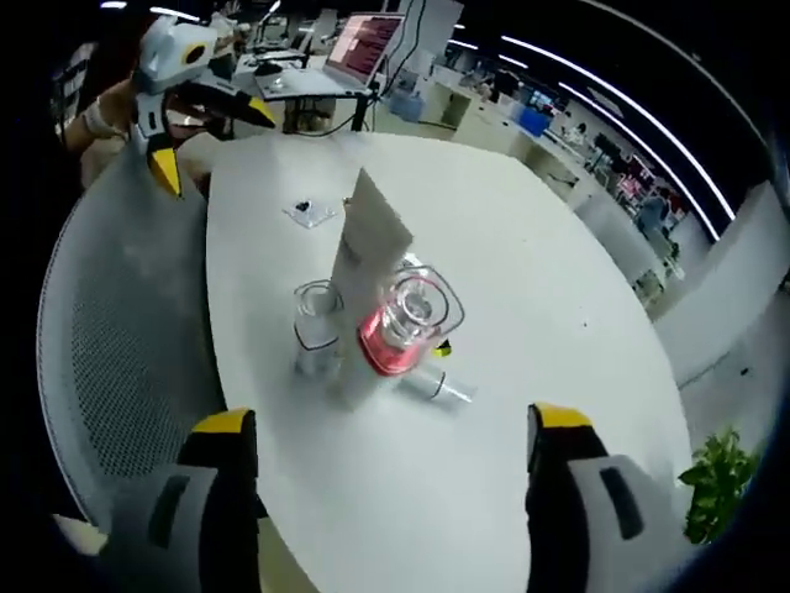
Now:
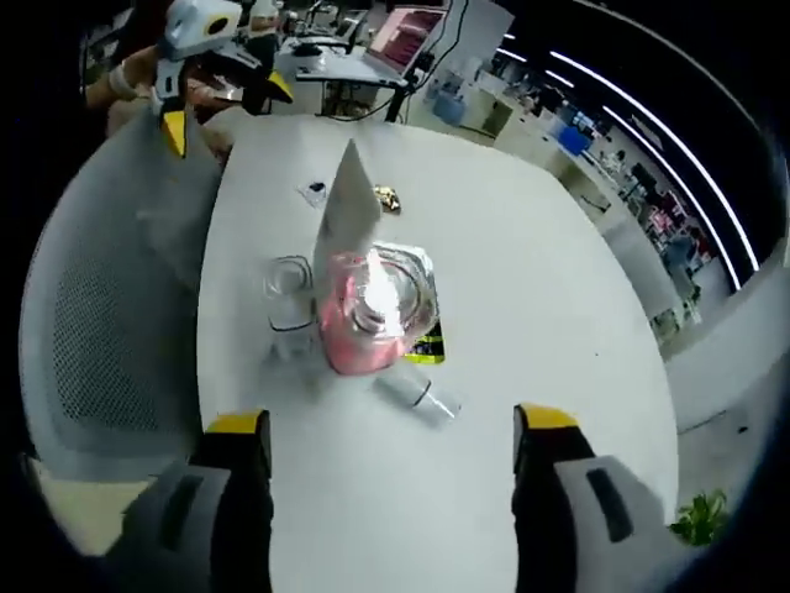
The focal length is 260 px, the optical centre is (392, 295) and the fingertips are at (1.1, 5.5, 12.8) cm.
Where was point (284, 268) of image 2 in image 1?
[313, 292]
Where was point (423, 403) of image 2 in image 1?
[440, 394]
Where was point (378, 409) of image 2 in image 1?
[401, 405]
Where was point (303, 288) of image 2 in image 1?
[335, 309]
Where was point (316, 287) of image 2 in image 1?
[347, 306]
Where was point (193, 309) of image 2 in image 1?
[205, 339]
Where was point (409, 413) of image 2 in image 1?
[428, 404]
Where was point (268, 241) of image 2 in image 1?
[269, 264]
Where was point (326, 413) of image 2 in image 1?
[357, 417]
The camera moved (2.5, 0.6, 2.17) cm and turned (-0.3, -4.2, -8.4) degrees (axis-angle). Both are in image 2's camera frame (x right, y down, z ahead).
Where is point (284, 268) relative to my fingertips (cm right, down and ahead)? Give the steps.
Match in image 1: (313, 292)
Lens distortion: too large to triangulate
Depth ≈ 13.8 cm
Right of the camera ≈ -6.1 cm
Down from the camera ≈ -1.5 cm
From the fingertips = (right, down, depth) - fingertips = (-6.1, -1.5, 13.8) - (1.1, 5.5, 12.8) = (-7.2, -7.0, 1.0) cm
Would closing now pinch that exact spot? no
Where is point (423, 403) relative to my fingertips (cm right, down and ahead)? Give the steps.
Match in image 1: (440, 394)
Lens distortion: small
Without the rotation = (440, 394) rotated by (0.3, 4.2, 8.4) degrees = (445, 401)
Parallax in x = 445 - 423 = 22 px
Pixels from centre = 445 - 392 = 53 px
Depth = (focal length · move right - pixels from centre · move ahead) / parallax = (260 · 2.5 - 53 · 2.17) / 22 = (650 - 115.01) / 22 = 534.99 / 22 = 24.3 cm
Right of the camera ≈ 3.1 cm
Down from the camera ≈ 10.8 cm
From the fingertips = (right, down, depth) - fingertips = (3.1, 10.8, 24.3) - (1.1, 5.5, 12.8) = (2.0, 5.3, 11.5) cm
Would closing now pinch that exact spot? no
